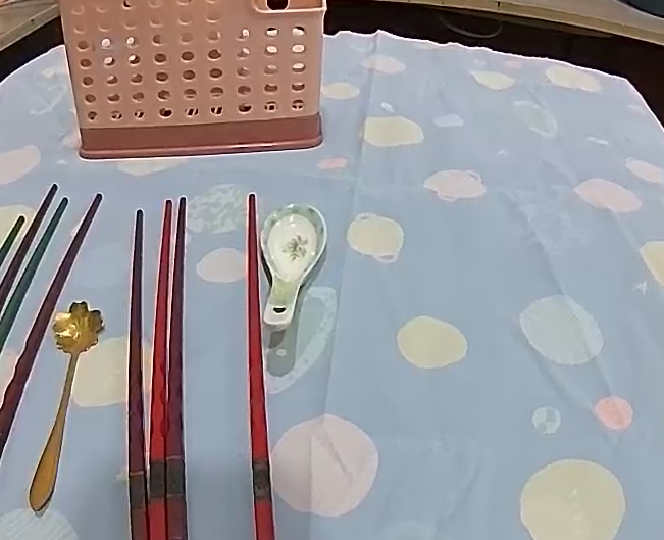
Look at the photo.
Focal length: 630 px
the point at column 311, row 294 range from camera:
33.2 cm
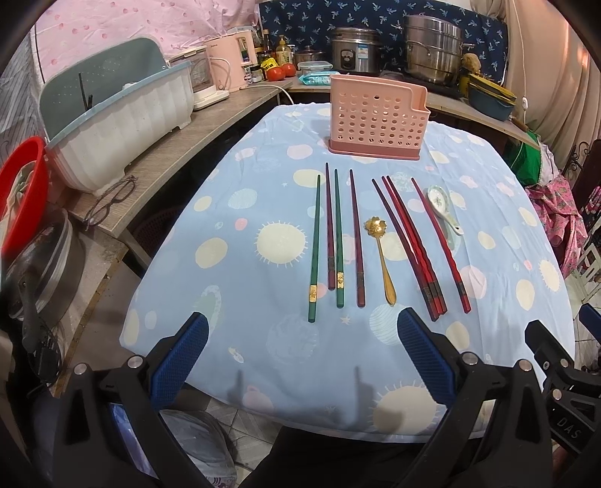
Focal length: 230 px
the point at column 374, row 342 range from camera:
20.3 cm
